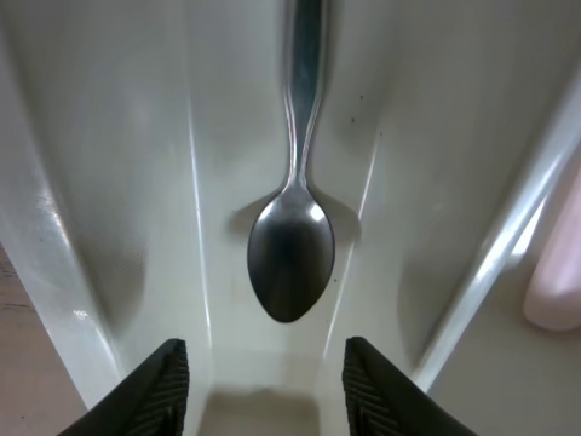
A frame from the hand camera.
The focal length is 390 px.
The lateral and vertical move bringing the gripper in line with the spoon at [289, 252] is 0.7 cm to the right and 1.0 cm up.
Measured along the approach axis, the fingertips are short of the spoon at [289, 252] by 3.3 cm.
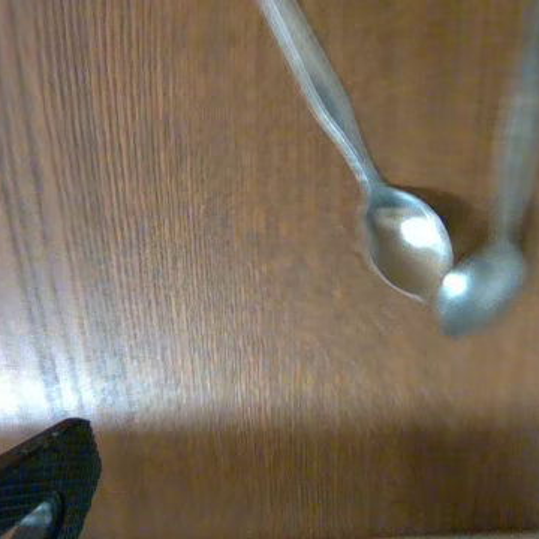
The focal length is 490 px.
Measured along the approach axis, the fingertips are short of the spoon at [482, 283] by 9.4 cm.
